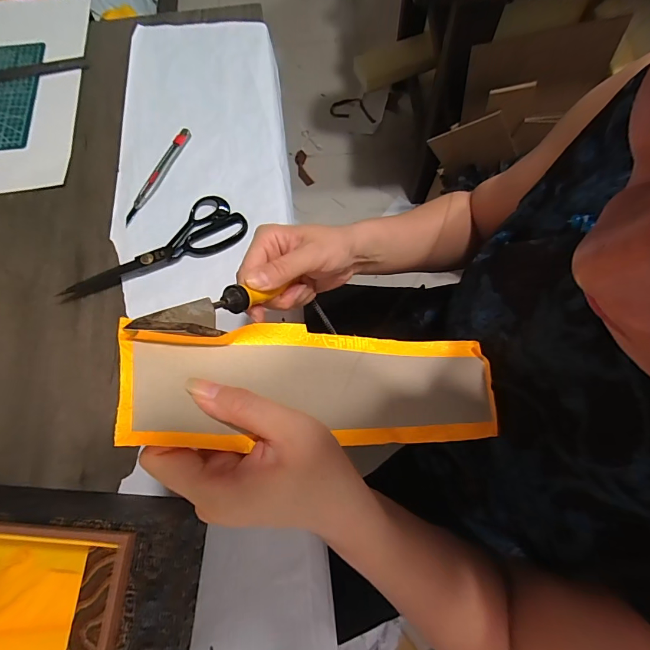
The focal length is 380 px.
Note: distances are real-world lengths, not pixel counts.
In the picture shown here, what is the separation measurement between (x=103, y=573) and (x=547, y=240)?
39.3 cm

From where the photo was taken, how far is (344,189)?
1.365 m

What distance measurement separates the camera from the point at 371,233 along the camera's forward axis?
0.365 meters

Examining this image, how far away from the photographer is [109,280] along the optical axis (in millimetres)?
488

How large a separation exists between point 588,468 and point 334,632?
0.989ft

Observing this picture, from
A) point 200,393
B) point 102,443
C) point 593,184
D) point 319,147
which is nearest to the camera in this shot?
point 200,393

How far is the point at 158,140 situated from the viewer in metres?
0.560

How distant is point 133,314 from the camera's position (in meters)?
0.480

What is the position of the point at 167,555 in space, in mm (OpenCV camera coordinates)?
(-126, 184, 303)

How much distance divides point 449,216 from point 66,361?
0.478 metres

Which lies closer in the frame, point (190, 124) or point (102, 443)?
point (102, 443)

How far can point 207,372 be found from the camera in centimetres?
22.8

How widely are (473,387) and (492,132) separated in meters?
0.913

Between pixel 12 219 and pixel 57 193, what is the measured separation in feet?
0.230

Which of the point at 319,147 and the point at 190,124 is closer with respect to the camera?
the point at 190,124

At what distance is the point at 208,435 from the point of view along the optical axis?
0.205m

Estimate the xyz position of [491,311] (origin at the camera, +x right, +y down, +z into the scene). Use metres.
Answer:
(0.142, -0.011, 0.324)

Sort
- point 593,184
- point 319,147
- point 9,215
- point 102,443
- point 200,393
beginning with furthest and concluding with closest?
point 319,147 → point 9,215 → point 102,443 → point 593,184 → point 200,393

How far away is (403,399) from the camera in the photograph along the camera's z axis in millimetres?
304

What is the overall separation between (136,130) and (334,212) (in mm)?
811

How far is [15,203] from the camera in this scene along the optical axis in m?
0.540

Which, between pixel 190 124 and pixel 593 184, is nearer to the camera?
pixel 593 184

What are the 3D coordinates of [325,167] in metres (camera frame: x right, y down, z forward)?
(0.001, -0.578, 1.403)
